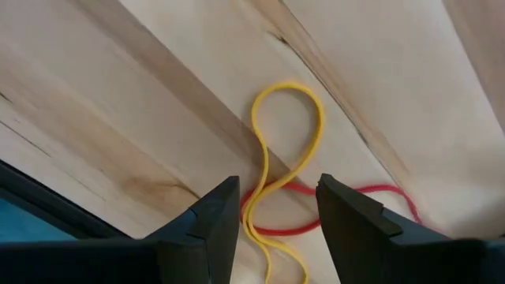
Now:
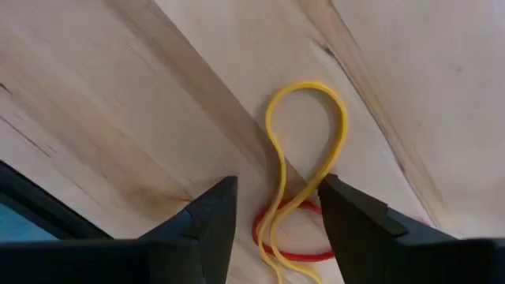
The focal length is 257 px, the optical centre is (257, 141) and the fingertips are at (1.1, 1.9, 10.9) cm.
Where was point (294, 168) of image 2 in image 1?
[276, 155]
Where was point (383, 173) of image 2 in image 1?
[351, 148]
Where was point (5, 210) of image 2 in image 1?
[9, 205]
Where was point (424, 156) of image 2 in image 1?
[384, 129]
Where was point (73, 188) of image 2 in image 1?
[72, 182]
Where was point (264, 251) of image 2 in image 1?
[251, 229]
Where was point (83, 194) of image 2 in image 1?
[81, 187]
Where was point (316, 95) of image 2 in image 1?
[293, 93]
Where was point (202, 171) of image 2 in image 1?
[191, 160]
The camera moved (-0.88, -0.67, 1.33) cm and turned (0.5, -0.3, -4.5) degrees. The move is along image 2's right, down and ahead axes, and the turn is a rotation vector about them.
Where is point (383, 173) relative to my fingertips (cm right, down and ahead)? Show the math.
Match in image 1: (351, 148)
Lens distortion: small
With the camera's turn undone = (351, 148) rotated by (-0.5, 0.3, 4.5) degrees = (352, 158)
Parallax in x = 352 − 383 = -31 px
Pixels from centre = 352 − 257 = 95 px
Depth = (focal length × move right − pixels from centre × move ahead) / parallax = (257 × (-0.88) − 95 × 1.33) / (-31) = (-226.16 − 126.35) / (-31) = -352.51 / (-31) = 11.4 cm
Right of the camera = (x − centre x) × depth / focal length = (383 − 257) × 11.4 / 257 = 5.6 cm
Down from the camera = (y − centre y) × depth / focal length = (173 − 141) × 11.4 / 257 = 1.4 cm
Offset = (right, down, depth) − fingertips = (5.6, 1.4, 11.4) − (1.1, 1.9, 10.9) = (4.5, -0.5, 0.5) cm
Would the fingertips close on that exact spot? maybe
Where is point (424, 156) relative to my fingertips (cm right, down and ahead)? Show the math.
Match in image 1: (384, 129)
Lens distortion: small
With the camera's turn undone = (384, 129) rotated by (-0.5, 0.3, 4.5) degrees = (386, 141)
Parallax in x = 386 − 424 = -38 px
Pixels from centre = 386 − 257 = 129 px
Depth = (focal length × move right − pixels from centre × move ahead) / parallax = (257 × (-0.88) − 129 × 1.33) / (-38) = (-226.16 − 171.57) / (-38) = -397.73 / (-38) = 10.5 cm
Right of the camera = (x − centre x) × depth / focal length = (424 − 257) × 10.5 / 257 = 6.8 cm
Down from the camera = (y − centre y) × depth / focal length = (156 − 141) × 10.5 / 257 = 0.6 cm
Offset = (right, down, depth) − fingertips = (6.8, 0.6, 10.5) − (1.1, 1.9, 10.9) = (5.7, -1.3, -0.4) cm
Would the fingertips close on that exact spot? no
